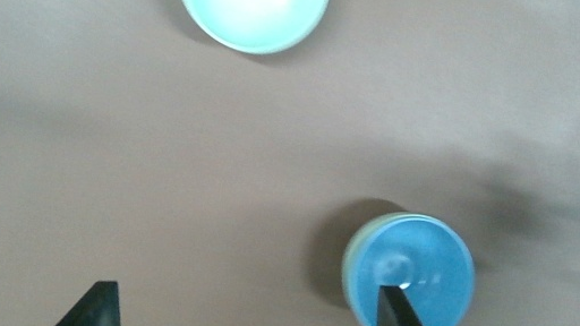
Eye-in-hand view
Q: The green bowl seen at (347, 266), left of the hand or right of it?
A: right
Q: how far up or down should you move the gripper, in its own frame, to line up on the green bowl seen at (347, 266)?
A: down 10 cm
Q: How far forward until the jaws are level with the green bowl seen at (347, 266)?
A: about 30 cm
